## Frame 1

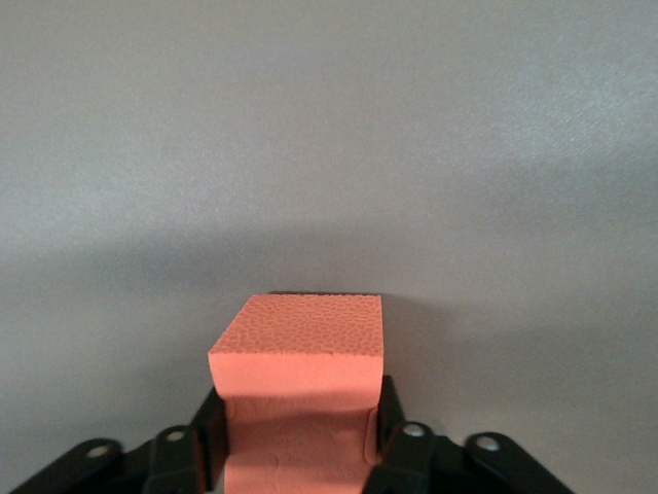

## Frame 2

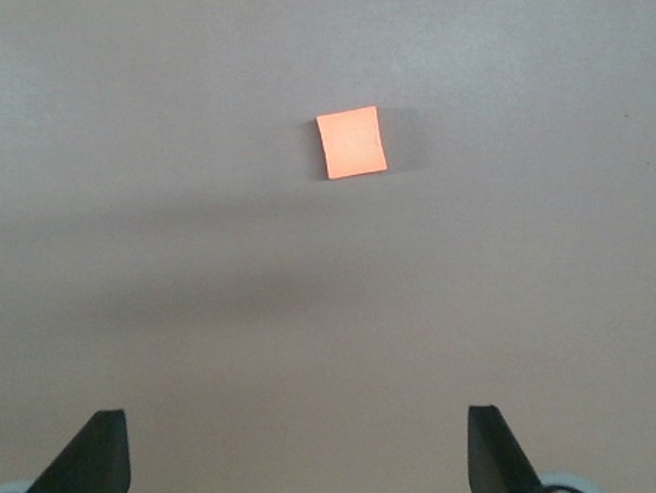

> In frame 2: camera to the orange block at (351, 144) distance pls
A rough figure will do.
approx. 575 millimetres
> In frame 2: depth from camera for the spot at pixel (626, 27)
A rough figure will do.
approx. 569 millimetres
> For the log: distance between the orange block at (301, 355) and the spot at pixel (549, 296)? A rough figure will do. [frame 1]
approx. 114 millimetres
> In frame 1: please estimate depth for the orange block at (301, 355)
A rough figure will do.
approx. 124 millimetres
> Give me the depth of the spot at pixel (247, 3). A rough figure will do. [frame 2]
approx. 585 millimetres
